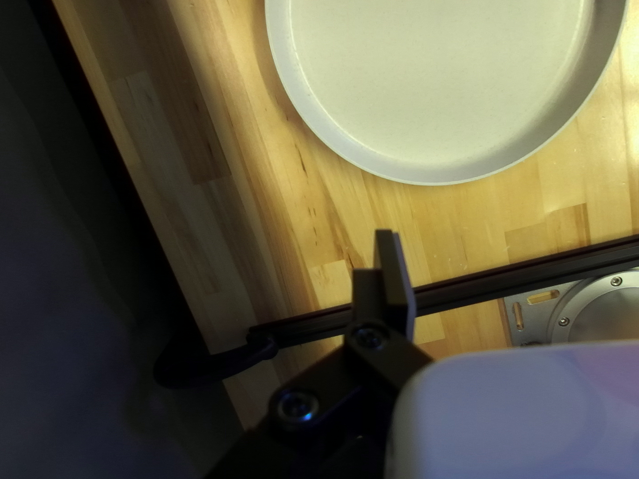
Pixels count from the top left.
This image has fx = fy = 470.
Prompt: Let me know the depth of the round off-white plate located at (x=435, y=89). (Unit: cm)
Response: 36 cm

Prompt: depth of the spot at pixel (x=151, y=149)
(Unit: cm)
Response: 40 cm

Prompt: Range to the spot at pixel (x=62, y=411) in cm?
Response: 39 cm

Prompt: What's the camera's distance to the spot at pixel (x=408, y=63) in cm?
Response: 36 cm

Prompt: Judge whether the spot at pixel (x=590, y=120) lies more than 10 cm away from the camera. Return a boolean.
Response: True

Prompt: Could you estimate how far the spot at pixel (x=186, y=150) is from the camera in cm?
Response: 39 cm

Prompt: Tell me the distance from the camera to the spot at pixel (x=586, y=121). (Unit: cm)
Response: 37 cm

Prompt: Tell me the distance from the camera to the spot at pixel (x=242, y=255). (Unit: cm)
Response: 42 cm

